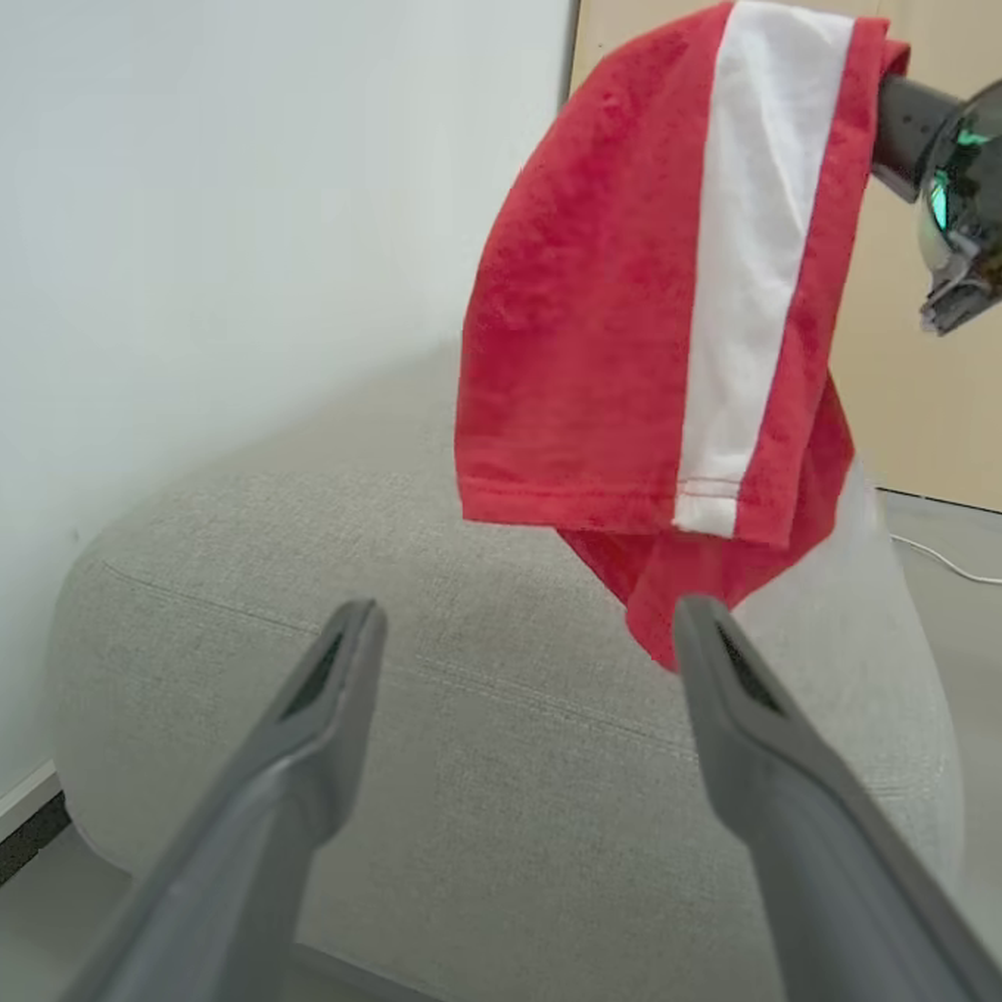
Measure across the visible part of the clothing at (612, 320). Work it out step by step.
Physical size ≈ 12.1 cm
Edges: (472, 302), (829, 349)
Apparent size = √((829 - 472)² + (349 - 302)²) = 360 px
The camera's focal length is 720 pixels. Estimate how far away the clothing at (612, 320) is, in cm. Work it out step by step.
Distance from the camera = focal length · physical size / apparent size = 720 · 12.1 / 360 = 24.2 cm
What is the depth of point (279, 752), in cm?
7.8
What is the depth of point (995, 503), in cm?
156.6
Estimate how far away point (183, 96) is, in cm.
56.9
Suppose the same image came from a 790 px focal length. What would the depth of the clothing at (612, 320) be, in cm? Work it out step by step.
Distance from the camera = focal length · physical size / apparent size = 790 · 12.1 / 360 = 26.6 cm
